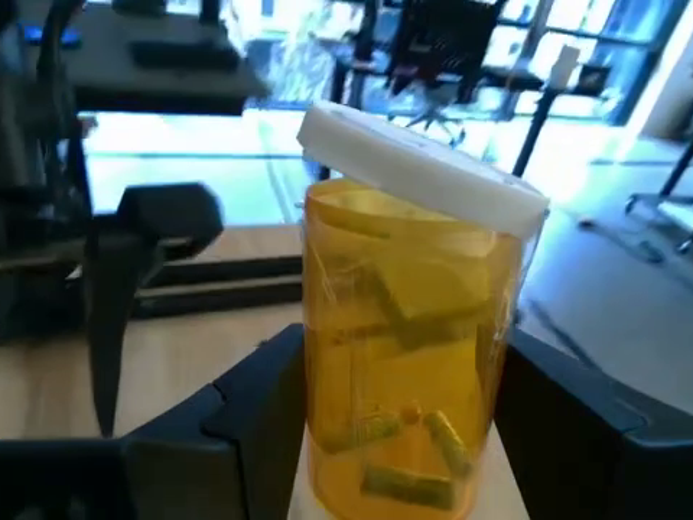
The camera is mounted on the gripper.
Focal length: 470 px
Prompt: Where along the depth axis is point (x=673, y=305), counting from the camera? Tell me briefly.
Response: Depth: 2.39 m.

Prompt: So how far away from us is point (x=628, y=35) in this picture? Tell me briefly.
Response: Approximately 4.14 m.

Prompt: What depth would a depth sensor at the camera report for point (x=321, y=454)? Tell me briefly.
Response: It's roughly 0.09 m from the lens.

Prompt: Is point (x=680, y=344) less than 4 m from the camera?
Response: yes

